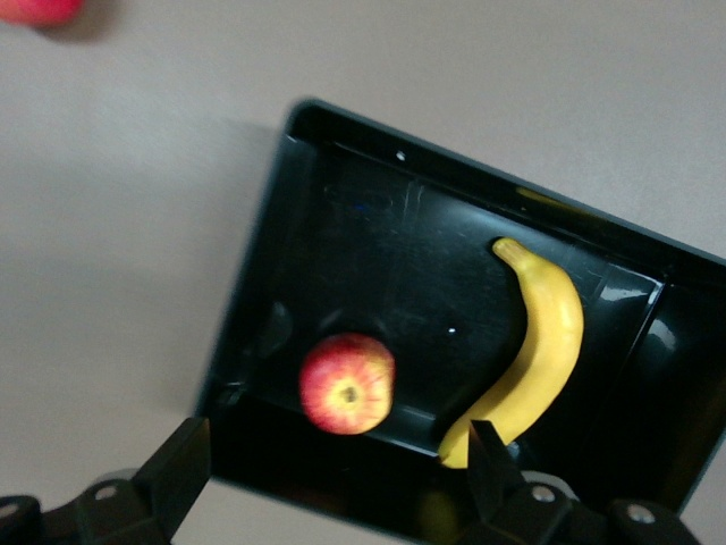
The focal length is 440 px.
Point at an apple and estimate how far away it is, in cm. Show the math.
Pixel: (348, 384)
Opposite edges: (346, 334), (346, 434)
Size in the image = 434 - 334 = 100 px
Actual size ≈ 7.1 cm
Distance from the camera = focal length · actual size / size in the image = 440 · 7.1 / 100 = 31.2 cm
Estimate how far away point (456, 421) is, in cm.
36.7
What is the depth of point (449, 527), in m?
0.31
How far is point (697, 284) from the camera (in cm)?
32.7
